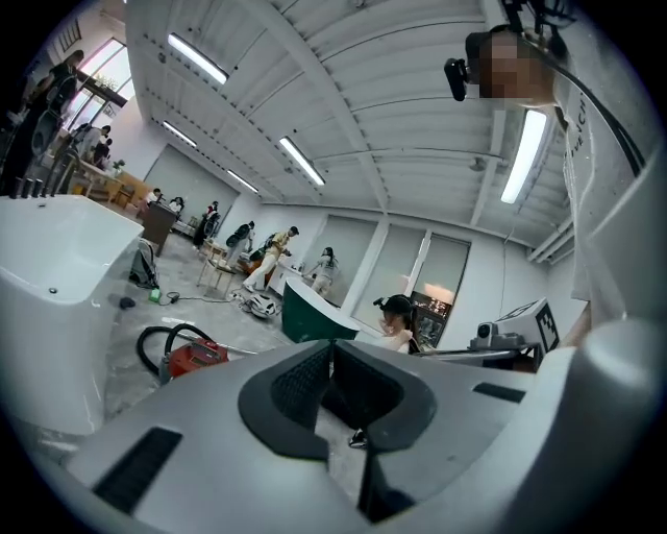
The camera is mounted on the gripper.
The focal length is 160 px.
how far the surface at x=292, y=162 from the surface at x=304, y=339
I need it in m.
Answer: 3.538 metres.
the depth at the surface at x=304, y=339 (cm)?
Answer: 179.8 centimetres.
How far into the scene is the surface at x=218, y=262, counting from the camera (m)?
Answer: 1.836 metres.
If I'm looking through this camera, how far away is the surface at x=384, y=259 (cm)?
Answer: 315.4 centimetres.
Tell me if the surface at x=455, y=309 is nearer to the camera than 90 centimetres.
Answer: No.
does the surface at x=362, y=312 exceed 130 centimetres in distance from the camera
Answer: Yes.
